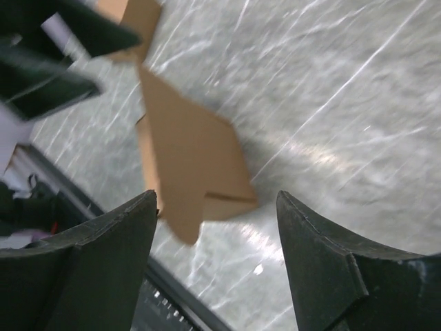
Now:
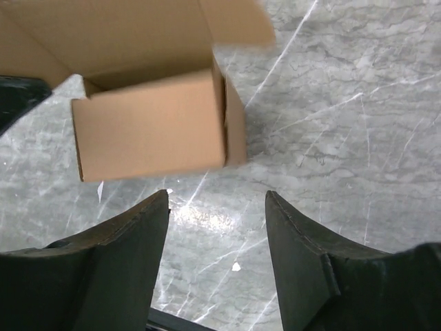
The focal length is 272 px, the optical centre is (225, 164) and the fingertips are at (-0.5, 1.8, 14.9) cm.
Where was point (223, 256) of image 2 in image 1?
[249, 256]
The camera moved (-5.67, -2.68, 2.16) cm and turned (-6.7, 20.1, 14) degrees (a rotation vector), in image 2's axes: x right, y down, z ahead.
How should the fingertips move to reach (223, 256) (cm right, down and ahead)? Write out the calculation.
In image 1: (249, 256)
Lens distortion: small
With the camera's turn undone = (249, 256) rotated by (6.7, -20.1, -14) degrees = (171, 226)
Shift in x = 171 - 223 = -52 px
Pixels from centre = 171 - 225 = -54 px
Depth = (focal length * move right - pixels from centre * move ahead) / shift = (272 * (-5.67) - (-54) * 2.16) / (-52) = (-1542.24 - (-116.64)) / (-52) = -1425.6 / (-52) = 27.4 cm
Right of the camera: about -0.2 cm
Down from the camera: about 9.4 cm
Offset = (right, down, depth) - fingertips = (-0.2, 9.4, 27.4) - (-0.5, 1.8, 14.9) = (0.3, 7.6, 12.5) cm
If I closed now, would that point be between the fingertips? no
